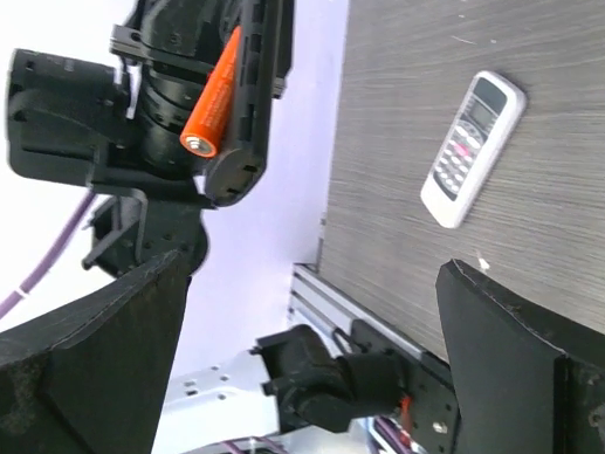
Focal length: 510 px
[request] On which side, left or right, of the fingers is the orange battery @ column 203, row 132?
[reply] Left
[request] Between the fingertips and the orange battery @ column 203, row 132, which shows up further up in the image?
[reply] The orange battery @ column 203, row 132
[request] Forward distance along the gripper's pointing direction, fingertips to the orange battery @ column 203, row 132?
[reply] 1.9 centimetres
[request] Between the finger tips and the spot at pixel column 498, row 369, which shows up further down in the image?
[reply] The spot at pixel column 498, row 369
